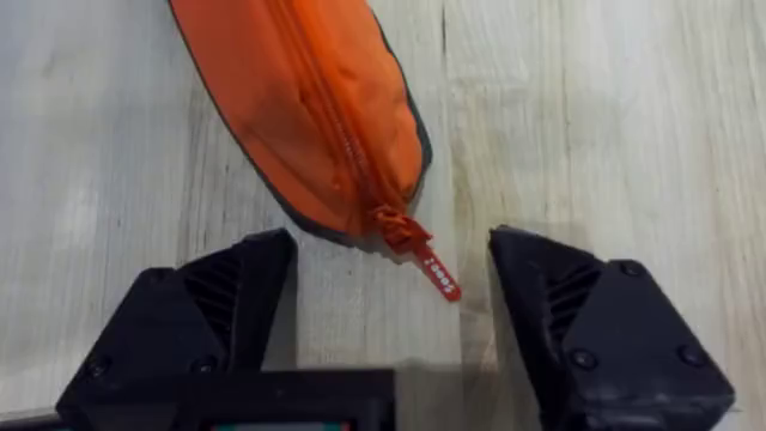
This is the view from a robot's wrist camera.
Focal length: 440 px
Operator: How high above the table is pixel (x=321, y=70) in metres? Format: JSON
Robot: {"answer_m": 0.085}
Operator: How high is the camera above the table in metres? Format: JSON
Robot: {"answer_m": 0.216}
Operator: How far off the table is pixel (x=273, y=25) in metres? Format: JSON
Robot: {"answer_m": 0.081}
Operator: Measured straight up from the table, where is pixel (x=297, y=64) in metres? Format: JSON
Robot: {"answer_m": 0.081}
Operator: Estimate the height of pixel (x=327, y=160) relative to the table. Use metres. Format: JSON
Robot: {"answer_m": 0.065}
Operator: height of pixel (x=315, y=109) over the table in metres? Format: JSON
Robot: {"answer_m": 0.077}
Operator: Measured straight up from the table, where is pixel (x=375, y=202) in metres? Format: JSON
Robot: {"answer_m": 0.055}
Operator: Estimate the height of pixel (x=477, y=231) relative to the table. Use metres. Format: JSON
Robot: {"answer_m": 0.000}
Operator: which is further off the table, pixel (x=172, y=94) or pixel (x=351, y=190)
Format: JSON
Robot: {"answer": "pixel (x=351, y=190)"}
